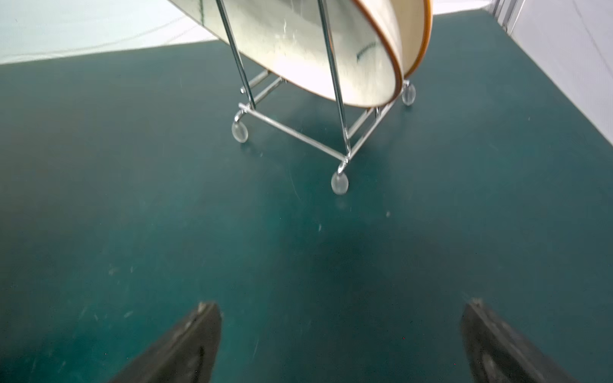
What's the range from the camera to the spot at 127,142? 288 millimetres
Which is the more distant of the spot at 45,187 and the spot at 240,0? The spot at 45,187
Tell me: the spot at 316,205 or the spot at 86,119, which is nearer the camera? The spot at 316,205
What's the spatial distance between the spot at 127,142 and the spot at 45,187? 75 millimetres
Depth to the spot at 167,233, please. 217 millimetres
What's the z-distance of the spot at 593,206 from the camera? 180 millimetres
